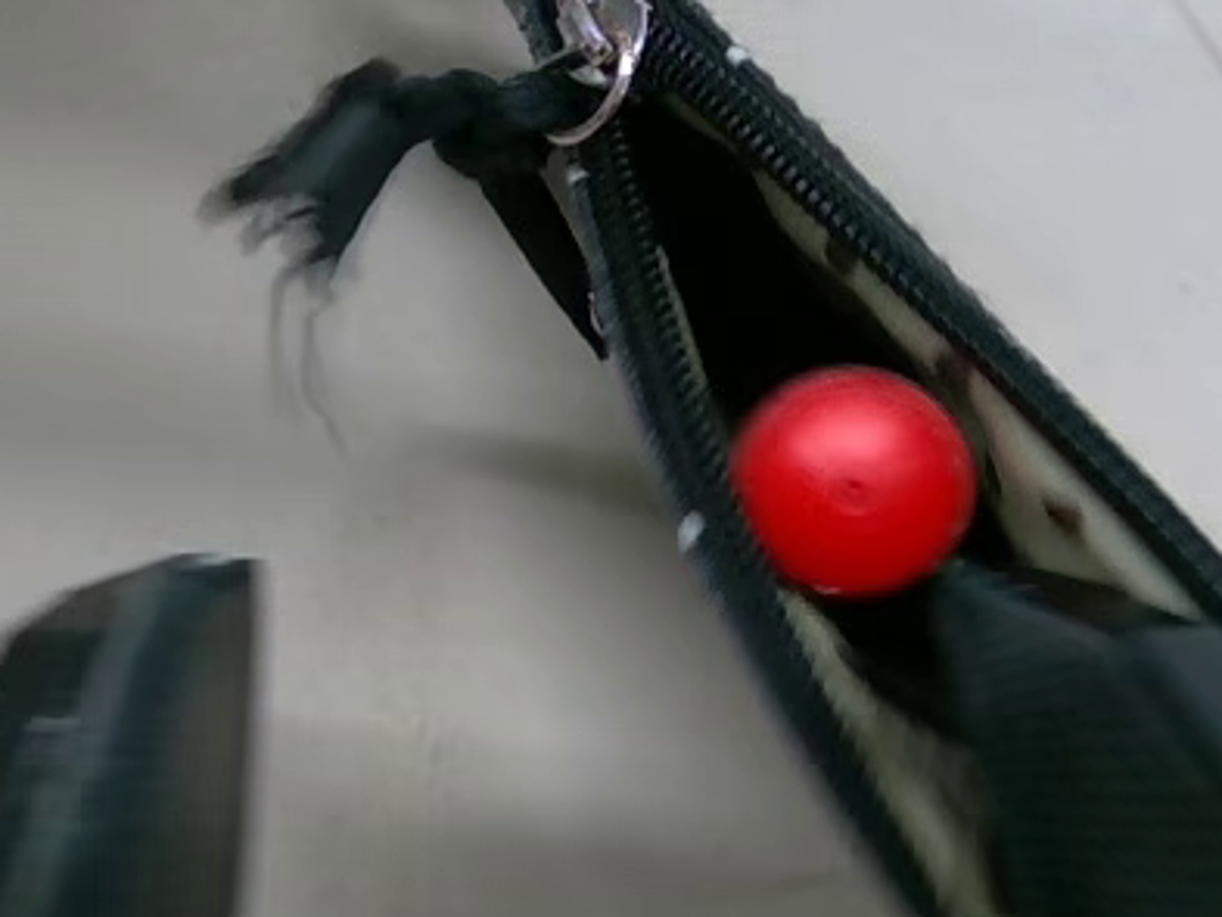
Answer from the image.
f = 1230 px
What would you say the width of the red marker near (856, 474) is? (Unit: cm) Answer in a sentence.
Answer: The red marker near (856, 474) measures 2.4cm across.
